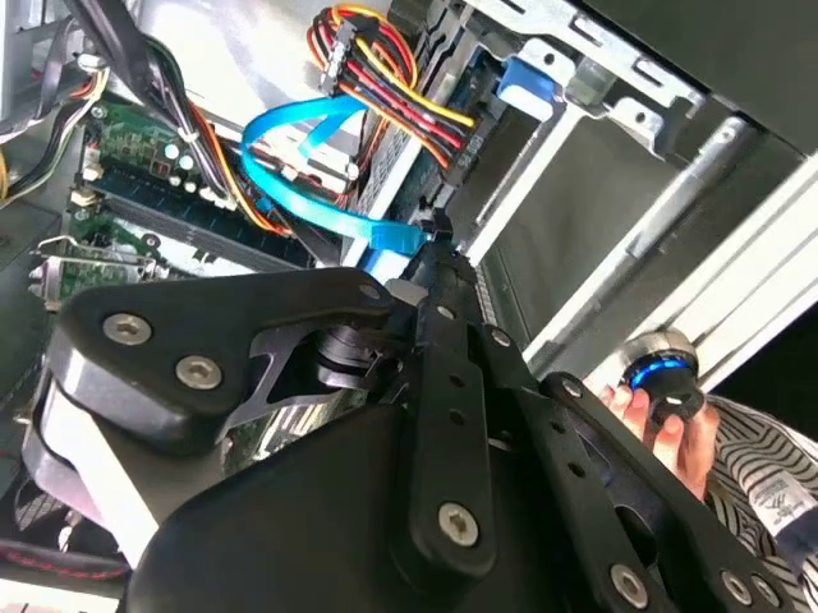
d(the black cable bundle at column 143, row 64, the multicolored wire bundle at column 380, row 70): 10 cm
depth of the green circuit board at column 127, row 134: 29 cm
